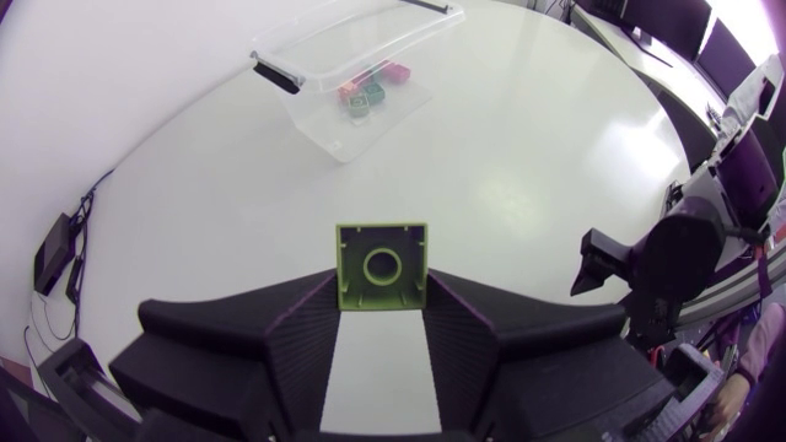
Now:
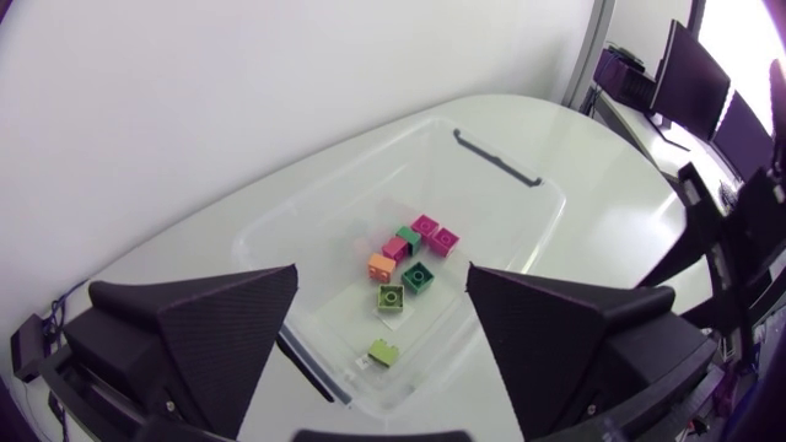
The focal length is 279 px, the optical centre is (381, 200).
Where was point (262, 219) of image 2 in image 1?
[266, 32]
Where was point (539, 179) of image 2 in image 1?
[447, 6]
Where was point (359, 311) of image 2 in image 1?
[334, 117]
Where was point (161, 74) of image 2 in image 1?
out of view
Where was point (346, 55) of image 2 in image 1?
out of view
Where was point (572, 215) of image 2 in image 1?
[519, 69]
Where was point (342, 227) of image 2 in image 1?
[317, 48]
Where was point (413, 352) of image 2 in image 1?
[373, 139]
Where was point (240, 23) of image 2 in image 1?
out of view
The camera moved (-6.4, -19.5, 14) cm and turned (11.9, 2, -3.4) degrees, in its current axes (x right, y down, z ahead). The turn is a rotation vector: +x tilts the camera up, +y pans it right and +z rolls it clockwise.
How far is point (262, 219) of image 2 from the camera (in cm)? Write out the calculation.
In image 1: (266, 32)
Lens distortion: too large to triangulate
Depth ≈ 22.0 cm
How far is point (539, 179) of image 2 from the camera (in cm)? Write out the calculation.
In image 1: (447, 6)
Lens distortion: too large to triangulate
Depth ≈ 26.7 cm
